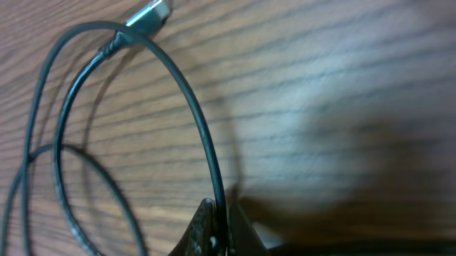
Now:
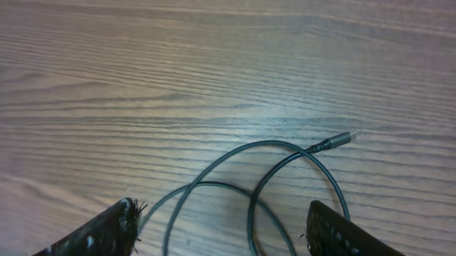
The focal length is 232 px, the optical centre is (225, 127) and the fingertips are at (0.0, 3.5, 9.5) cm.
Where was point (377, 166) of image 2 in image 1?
[221, 43]
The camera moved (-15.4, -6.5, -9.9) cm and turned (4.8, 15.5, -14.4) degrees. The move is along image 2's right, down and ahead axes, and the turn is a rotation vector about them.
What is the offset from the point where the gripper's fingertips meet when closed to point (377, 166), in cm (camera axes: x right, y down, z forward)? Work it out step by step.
Match in image 1: (221, 43)
Lens distortion: small
With the camera's turn undone = (221, 43) rotated by (-4.8, -15.5, 14.4) degrees = (177, 56)
Parallax in x = 177 - 377 = -200 px
Pixels from centre = 177 - 225 = -48 px
Depth = (focal length · move right - pixels from centre · move ahead) / parallax = (232 · (-15.4) - (-48) · (-9.9)) / (-200) = (-3572.8 - 475.2) / (-200) = -4048 / (-200) = 20.2 cm
Right of the camera ≈ 13.4 cm
Down from the camera ≈ 3.4 cm
Offset = (right, down, depth) - fingertips = (13.4, 3.4, 20.2) - (0.0, 3.5, 9.5) = (13.4, -0.1, 10.7) cm
Between the fingers? no
